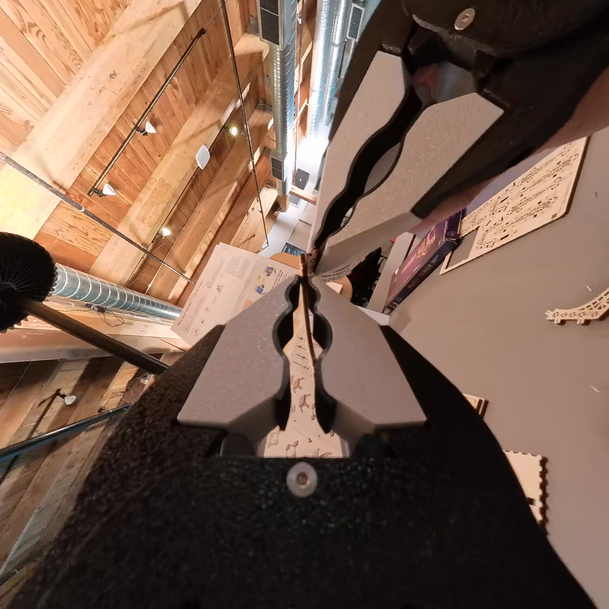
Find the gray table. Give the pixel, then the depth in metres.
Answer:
[494, 346], 0.209 metres

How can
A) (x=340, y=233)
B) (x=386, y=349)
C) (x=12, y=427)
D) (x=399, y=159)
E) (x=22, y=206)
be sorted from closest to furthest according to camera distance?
(x=386, y=349) → (x=399, y=159) → (x=340, y=233) → (x=22, y=206) → (x=12, y=427)

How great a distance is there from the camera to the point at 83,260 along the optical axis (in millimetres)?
2977

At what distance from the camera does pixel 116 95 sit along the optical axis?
2.16 metres

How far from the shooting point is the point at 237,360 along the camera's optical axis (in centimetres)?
8.2

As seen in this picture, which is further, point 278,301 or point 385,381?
point 278,301

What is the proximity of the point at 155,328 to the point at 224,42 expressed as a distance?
4240 mm

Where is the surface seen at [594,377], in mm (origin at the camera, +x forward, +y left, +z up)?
(134, -152, -38)

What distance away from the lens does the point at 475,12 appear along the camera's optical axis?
8.6 centimetres

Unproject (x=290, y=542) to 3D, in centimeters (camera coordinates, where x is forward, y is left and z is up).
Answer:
(4.2, 0.2, -3.9)

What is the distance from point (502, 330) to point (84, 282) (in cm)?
282.2

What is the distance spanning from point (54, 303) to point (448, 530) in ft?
10.68

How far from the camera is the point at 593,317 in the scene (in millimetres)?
145

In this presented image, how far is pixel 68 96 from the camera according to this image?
2104 millimetres

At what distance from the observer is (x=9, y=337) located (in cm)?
176.1

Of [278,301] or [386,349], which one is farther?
[278,301]

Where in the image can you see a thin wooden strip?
(306,311)

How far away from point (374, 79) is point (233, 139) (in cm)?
568.0

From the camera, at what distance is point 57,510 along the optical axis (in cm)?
437.3
